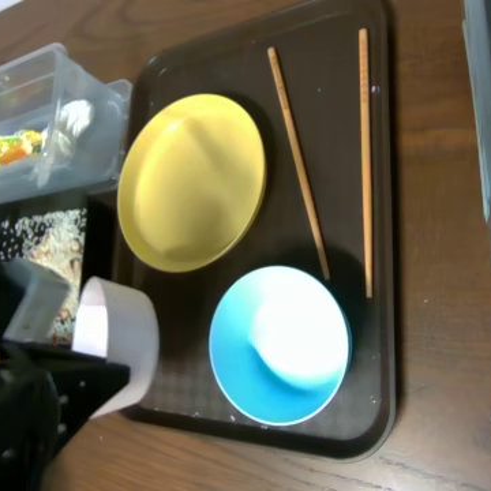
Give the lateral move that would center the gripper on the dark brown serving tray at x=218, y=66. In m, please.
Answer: 0.055 m left.
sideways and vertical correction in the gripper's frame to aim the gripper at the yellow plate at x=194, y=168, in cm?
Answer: 7.9 cm left, 4.9 cm down.
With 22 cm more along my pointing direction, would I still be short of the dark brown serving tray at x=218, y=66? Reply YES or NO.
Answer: YES.
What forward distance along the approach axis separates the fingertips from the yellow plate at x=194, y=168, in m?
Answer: 0.380 m.
